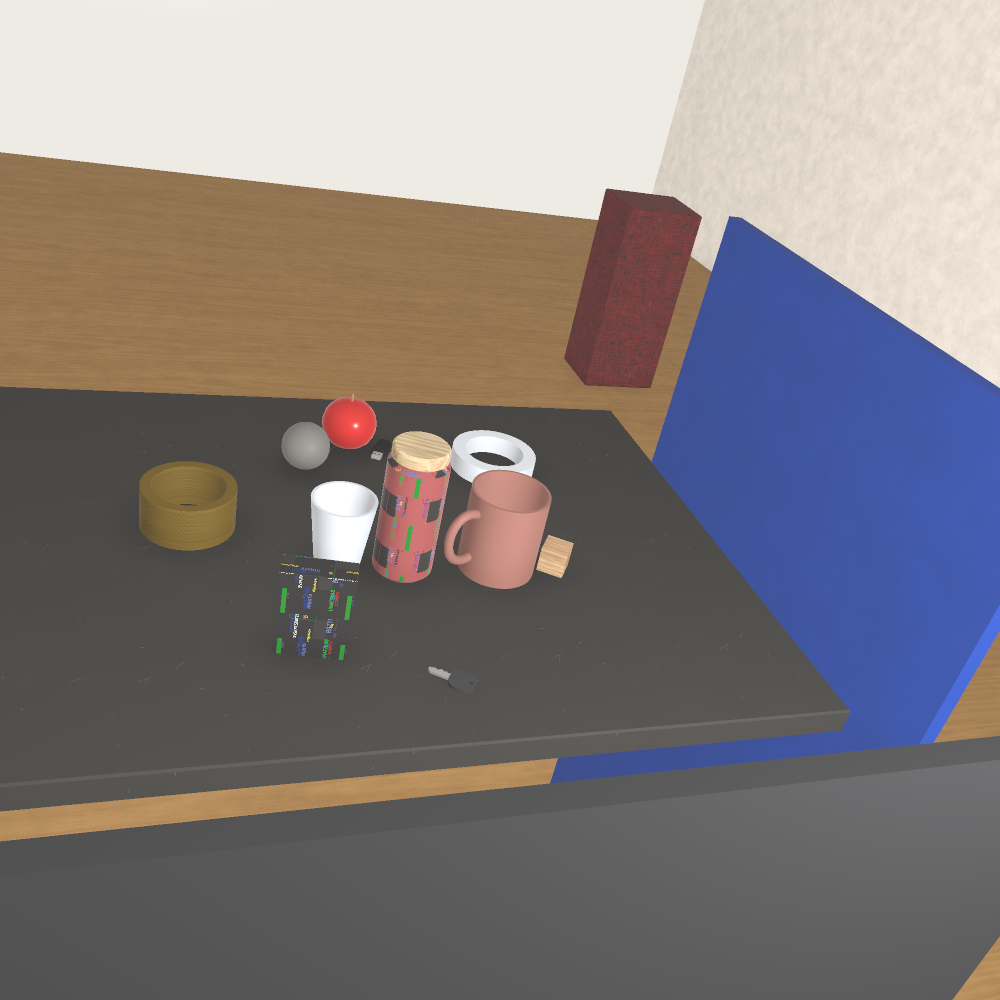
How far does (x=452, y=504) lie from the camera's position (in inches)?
46.08

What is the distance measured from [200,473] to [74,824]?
3.170 ft

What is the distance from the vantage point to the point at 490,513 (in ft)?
3.286

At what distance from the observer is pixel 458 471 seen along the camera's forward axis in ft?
4.041

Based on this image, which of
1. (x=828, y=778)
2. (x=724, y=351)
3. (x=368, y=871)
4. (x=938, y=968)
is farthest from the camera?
(x=724, y=351)

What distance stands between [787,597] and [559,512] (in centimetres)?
31.8

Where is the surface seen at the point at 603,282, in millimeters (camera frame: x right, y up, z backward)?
(379, 795, -3571)

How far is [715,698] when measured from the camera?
960 mm

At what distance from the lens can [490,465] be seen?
4.002 feet

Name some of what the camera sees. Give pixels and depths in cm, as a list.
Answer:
- cup [341,529]: 96.8 cm

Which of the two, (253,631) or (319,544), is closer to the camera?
(253,631)

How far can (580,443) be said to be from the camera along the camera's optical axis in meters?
1.373

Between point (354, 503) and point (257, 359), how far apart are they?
8.174 feet

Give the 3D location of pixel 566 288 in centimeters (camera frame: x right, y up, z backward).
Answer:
(31.7, 100.9, -465.8)

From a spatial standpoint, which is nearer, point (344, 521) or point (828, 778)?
point (828, 778)

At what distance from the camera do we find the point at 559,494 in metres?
1.240

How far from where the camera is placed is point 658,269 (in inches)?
139.23

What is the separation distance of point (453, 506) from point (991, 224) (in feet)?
10.898
